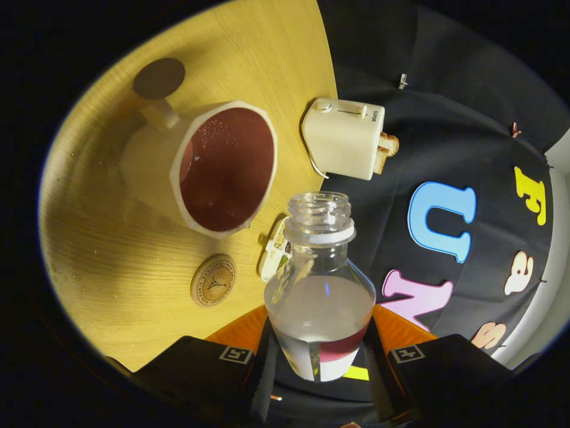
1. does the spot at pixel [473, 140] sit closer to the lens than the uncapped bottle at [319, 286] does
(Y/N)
N
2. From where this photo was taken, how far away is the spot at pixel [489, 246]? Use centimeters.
43.2 centimeters
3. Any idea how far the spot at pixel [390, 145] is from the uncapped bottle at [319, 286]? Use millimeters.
418 millimeters
